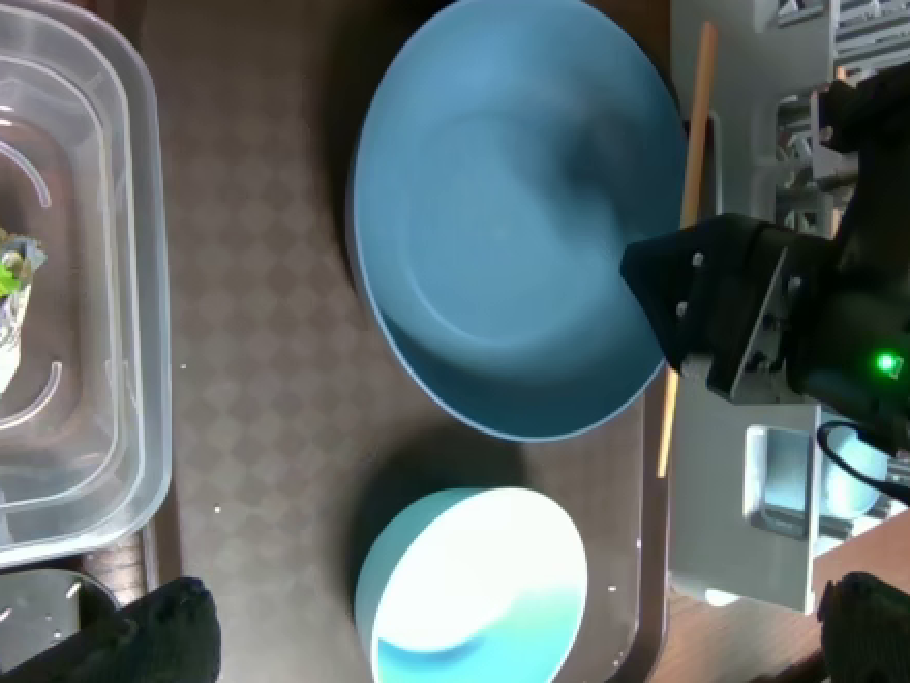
Prompt: how to center the jaws on the thin wooden chopstick? left or right, up or down, how much
Response: right by 3.9 inches, then up by 2.6 inches

Prompt: What distance is the thin wooden chopstick from the camera at?
Response: 13.5 inches

